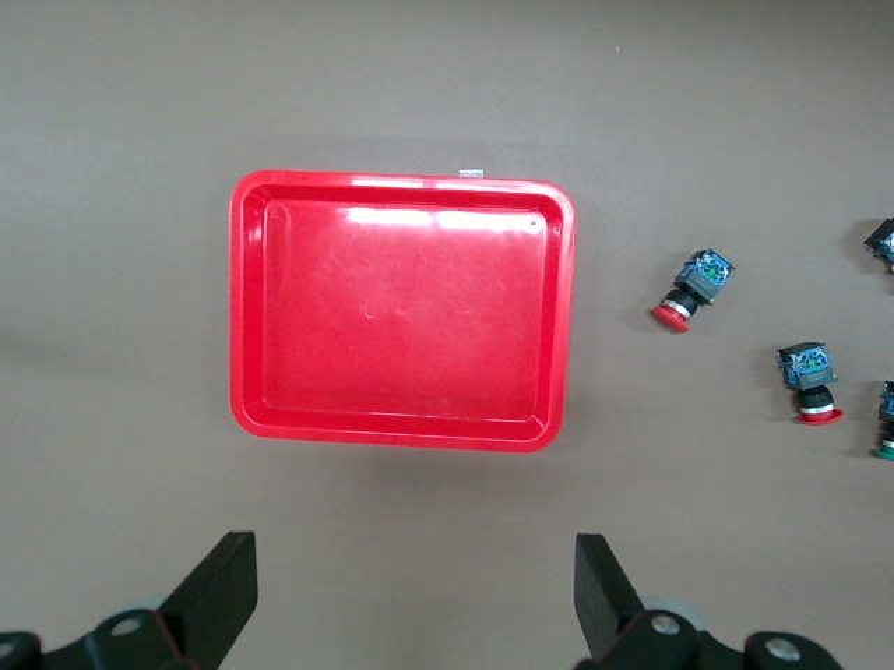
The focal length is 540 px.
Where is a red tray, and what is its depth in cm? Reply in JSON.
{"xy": [401, 303], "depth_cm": 55.1}
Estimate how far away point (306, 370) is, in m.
0.56
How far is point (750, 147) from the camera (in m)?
0.52
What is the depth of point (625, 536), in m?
0.58
